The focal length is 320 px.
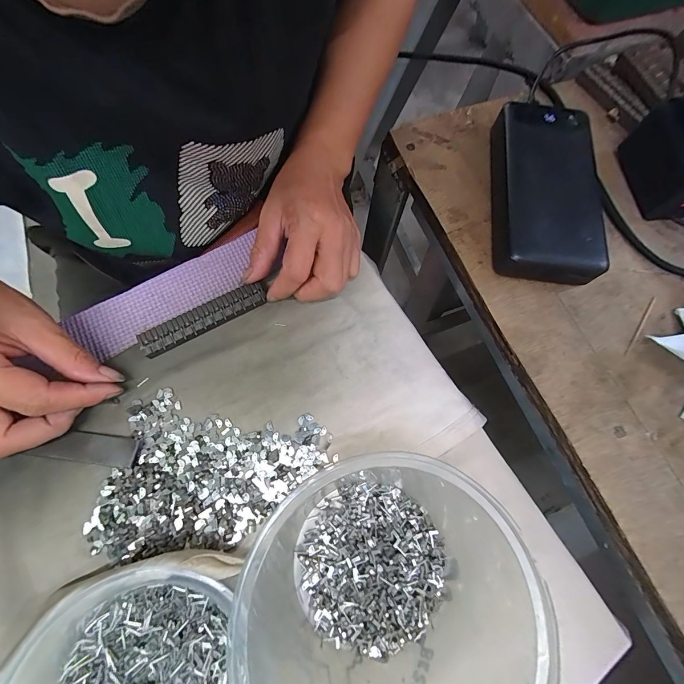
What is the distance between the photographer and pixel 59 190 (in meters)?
0.20

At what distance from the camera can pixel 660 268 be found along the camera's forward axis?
9.68 inches

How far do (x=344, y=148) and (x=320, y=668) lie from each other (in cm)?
36.7

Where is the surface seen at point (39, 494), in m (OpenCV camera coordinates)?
(-0.190, 0.095, 0.198)

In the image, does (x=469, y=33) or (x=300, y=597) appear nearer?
(x=300, y=597)

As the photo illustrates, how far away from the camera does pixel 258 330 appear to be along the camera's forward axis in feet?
0.81

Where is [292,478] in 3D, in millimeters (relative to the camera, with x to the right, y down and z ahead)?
(-34, 92, 216)

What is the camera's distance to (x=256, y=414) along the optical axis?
0.23m

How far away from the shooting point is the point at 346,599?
20.1cm

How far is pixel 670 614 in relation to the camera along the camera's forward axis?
18.4cm

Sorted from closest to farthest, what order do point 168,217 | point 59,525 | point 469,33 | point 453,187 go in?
point 59,525 → point 168,217 → point 453,187 → point 469,33

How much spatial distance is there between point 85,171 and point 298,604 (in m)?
0.30

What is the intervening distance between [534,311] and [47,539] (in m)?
0.35

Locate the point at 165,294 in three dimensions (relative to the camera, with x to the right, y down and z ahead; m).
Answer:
(-0.143, -0.038, 0.256)

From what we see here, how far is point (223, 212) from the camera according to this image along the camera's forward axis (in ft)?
0.88

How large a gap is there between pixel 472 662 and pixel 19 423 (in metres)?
0.31

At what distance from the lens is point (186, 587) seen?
17.5cm

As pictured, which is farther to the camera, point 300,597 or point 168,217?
point 168,217

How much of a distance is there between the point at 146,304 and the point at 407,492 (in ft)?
0.80

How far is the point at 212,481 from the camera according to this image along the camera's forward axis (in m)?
0.21

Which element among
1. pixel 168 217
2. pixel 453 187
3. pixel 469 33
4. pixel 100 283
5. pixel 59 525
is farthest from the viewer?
pixel 469 33

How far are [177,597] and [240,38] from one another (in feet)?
1.00
